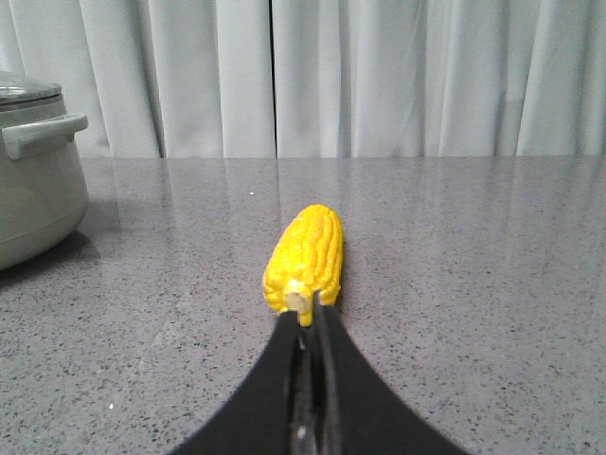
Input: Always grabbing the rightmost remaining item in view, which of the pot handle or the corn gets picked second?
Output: the pot handle
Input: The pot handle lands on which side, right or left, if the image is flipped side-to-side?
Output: right
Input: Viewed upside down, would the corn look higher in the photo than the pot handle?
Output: yes
